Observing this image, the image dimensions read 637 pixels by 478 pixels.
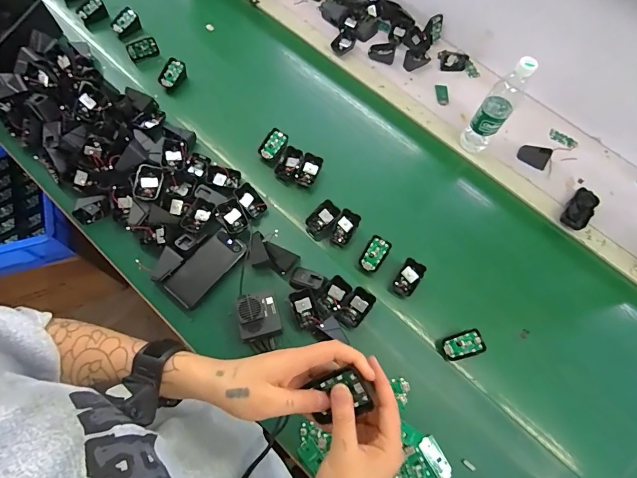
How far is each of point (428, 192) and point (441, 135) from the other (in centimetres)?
15.4

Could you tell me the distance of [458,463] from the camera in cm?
60.7

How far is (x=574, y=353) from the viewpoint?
0.776m

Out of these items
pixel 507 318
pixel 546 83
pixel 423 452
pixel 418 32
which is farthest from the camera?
pixel 418 32

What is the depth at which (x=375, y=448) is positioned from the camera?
31.8cm

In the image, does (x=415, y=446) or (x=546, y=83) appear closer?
(x=415, y=446)

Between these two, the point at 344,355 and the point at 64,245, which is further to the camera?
the point at 64,245

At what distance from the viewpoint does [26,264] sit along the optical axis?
38.29 inches

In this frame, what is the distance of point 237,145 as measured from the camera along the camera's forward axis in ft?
2.714

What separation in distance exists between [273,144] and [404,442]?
24.62 inches

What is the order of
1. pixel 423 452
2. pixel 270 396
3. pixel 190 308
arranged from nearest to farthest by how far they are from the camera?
1. pixel 270 396
2. pixel 423 452
3. pixel 190 308

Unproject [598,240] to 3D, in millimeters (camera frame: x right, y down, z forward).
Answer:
(608, 3, 795)

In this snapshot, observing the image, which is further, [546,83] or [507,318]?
[546,83]

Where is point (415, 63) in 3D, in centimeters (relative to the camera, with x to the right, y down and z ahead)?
(25.6, -45.9, 96.2)

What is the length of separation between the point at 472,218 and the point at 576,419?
17.16 inches

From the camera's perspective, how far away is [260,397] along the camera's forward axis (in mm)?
319

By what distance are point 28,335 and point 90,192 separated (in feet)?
1.629

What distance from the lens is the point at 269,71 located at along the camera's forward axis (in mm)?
891

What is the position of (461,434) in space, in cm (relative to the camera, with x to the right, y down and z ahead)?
(24.1, 32.8, 61.6)

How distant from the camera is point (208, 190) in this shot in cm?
73.4

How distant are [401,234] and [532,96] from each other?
50.4 centimetres

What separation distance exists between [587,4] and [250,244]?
87.8cm

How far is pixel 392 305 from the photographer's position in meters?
0.709
